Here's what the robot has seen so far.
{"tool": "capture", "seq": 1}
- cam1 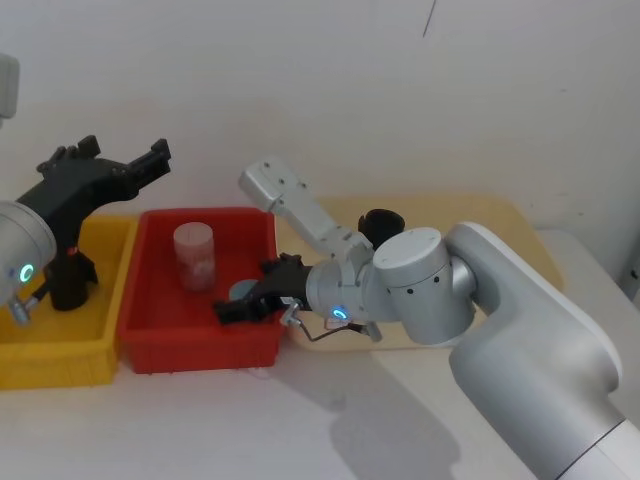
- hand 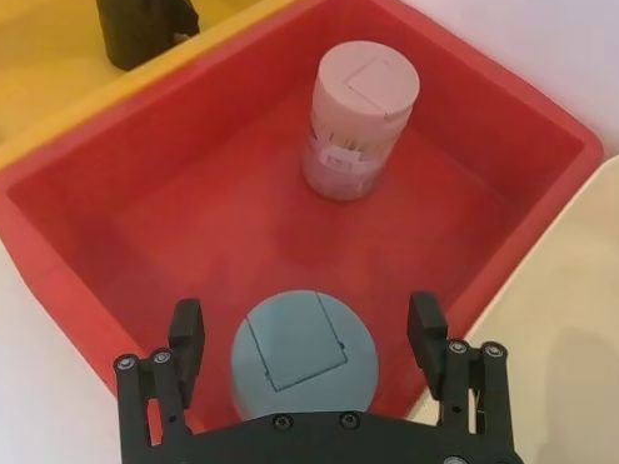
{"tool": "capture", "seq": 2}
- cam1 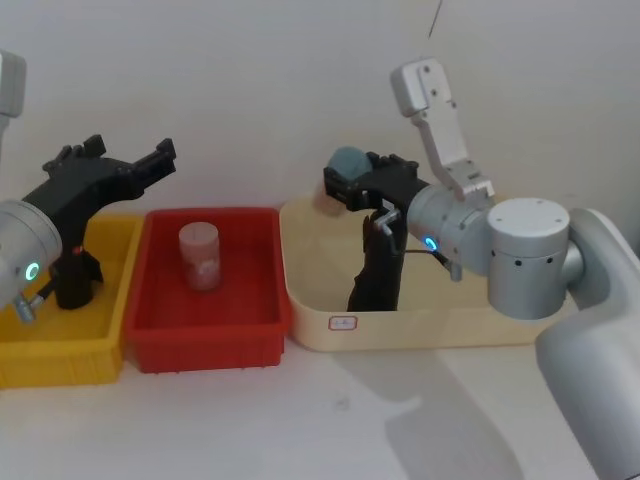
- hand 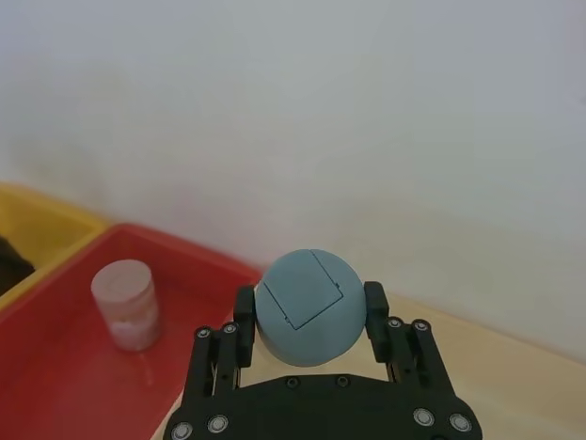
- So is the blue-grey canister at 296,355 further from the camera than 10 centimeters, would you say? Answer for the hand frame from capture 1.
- Yes
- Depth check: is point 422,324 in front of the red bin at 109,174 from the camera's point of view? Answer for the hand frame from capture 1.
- Yes
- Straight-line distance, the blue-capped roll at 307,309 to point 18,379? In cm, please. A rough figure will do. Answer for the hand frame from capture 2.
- About 32 centimeters
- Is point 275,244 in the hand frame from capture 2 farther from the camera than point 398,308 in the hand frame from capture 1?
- Yes
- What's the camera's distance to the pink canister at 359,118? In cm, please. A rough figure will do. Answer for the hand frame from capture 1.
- About 23 centimeters
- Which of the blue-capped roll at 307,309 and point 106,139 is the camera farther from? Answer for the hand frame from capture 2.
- Point 106,139
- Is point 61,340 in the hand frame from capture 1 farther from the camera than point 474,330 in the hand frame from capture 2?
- No
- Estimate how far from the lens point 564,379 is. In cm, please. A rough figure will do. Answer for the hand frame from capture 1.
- About 26 centimeters
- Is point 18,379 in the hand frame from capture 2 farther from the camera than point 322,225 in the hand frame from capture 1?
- Yes
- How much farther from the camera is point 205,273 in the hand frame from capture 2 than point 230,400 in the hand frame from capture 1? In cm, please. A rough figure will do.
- 15 centimeters
